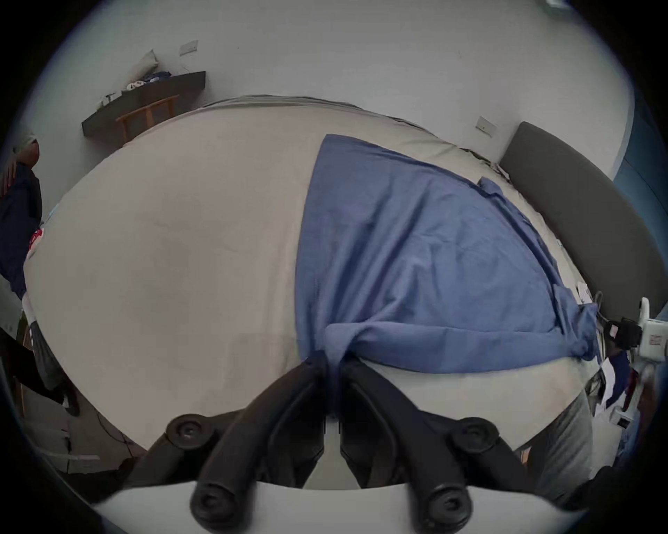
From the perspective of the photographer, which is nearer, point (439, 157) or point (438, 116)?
point (439, 157)

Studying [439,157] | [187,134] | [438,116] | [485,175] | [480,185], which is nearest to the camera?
[187,134]

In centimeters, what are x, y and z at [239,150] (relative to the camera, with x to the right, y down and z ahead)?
(-17.6, -21.9, 29.9)

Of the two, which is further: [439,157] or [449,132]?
[449,132]

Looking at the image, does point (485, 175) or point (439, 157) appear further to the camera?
point (485, 175)

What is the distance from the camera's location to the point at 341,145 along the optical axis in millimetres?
372

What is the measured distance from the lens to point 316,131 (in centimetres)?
43.6

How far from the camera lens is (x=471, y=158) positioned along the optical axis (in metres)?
0.90

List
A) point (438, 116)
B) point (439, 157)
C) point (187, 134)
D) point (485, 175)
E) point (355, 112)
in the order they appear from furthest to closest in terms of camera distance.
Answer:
point (438, 116)
point (355, 112)
point (485, 175)
point (439, 157)
point (187, 134)

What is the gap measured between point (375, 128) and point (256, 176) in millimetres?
585

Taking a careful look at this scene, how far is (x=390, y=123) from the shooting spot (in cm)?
79.7

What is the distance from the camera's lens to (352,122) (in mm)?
599

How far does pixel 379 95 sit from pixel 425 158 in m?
0.85

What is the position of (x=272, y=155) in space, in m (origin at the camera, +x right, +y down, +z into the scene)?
(-0.107, -0.196, 0.298)

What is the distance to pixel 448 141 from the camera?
1.06 m

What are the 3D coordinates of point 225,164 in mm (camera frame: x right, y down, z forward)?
(-175, -167, 260)

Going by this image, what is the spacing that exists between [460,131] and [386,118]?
58.0 centimetres

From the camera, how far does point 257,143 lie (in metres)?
0.33

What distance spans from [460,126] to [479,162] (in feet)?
1.00

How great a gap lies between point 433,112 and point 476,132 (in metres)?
0.37

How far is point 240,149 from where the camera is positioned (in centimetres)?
30.2

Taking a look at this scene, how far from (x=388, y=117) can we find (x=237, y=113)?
0.92m

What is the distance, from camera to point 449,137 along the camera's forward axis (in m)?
1.03
